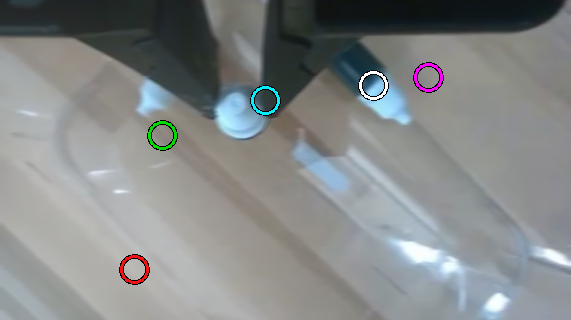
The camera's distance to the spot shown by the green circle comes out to 16.0 centimetres.
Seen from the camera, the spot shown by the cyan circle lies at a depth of 9.1 centimetres.
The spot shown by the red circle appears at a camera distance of 15.7 centimetres.
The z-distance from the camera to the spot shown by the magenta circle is 17.3 centimetres.
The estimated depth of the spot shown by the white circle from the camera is 15.0 centimetres.
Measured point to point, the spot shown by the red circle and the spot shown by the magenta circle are 17.8 centimetres apart.
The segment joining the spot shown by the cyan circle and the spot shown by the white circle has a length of 7.6 centimetres.
